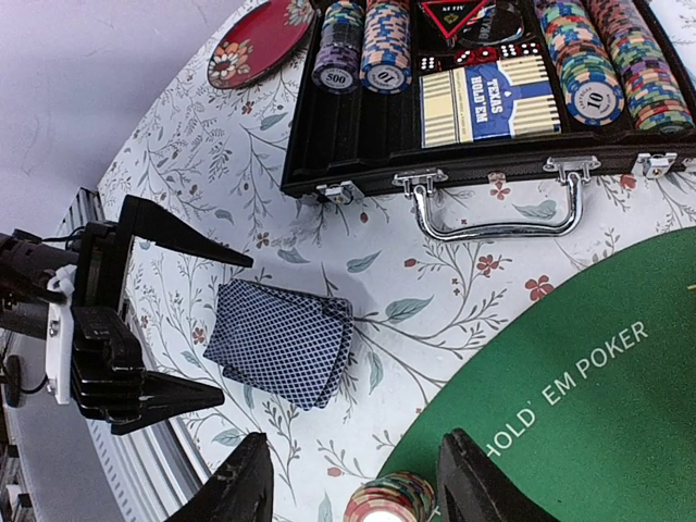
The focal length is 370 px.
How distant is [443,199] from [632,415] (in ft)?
0.591

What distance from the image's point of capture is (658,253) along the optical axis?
16.6 cm

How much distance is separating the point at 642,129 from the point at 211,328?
1.124 ft

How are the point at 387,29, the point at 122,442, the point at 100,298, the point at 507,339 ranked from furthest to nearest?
the point at 122,442, the point at 387,29, the point at 507,339, the point at 100,298

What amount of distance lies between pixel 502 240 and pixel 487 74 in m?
0.114

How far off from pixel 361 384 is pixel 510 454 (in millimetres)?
103

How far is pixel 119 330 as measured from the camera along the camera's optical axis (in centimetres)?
11.8

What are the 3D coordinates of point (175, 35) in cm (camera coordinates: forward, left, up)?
(48.7, 28.6, 36.7)

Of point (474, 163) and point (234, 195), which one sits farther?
point (234, 195)

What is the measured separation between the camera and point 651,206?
6.88 inches

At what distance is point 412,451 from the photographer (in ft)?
0.657

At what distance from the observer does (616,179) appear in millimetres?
189

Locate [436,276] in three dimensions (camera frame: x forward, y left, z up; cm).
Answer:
(22.8, -5.4, -1.1)

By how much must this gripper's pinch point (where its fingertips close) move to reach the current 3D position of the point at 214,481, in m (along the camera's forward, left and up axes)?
(-0.027, 0.030, 0.005)

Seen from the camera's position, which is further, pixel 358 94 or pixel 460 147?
pixel 358 94

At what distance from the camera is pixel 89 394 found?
99mm

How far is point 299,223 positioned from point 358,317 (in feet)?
0.299

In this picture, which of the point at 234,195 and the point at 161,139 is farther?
the point at 161,139

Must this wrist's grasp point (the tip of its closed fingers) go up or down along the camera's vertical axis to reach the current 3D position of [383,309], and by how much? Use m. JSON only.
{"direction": "up", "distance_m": 0.020}

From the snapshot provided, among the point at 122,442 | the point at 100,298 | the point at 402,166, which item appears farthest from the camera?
the point at 122,442

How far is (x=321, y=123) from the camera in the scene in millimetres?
289

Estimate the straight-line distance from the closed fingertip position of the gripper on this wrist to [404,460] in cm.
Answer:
13.2

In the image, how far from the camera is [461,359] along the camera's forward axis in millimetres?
206

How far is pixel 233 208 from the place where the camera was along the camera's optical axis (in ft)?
1.072

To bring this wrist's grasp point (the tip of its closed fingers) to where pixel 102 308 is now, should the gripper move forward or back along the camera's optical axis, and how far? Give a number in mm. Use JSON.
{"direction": "forward", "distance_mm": 40}

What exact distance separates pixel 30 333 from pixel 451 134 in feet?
0.921

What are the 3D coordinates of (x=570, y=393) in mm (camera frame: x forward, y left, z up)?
(170, -121, -74)
